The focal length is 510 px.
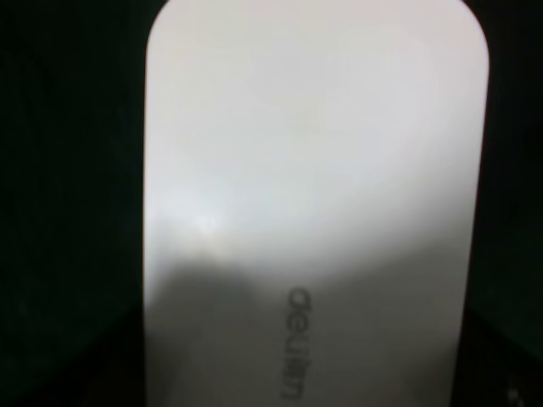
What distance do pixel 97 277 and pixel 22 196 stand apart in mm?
44

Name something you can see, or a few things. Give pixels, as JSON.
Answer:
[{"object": "case", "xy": [314, 195]}]

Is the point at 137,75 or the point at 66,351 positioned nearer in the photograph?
the point at 137,75

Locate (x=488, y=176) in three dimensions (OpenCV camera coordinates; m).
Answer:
(0.078, -0.011, 0.190)

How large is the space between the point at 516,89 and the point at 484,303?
85mm

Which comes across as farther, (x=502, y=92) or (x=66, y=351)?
(x=66, y=351)

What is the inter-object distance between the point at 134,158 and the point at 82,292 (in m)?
0.066

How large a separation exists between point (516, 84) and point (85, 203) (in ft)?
0.545

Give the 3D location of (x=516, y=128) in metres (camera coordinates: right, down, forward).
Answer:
(0.085, -0.028, 0.183)

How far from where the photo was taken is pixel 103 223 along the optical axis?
0.684 ft

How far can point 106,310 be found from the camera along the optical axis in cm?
22.2

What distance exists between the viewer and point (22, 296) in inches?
8.88

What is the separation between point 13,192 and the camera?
0.208 m

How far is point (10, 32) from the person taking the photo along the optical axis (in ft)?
0.607

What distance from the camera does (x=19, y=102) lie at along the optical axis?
194mm

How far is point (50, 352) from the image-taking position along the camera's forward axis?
235 mm

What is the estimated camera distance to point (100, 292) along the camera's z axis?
220 mm
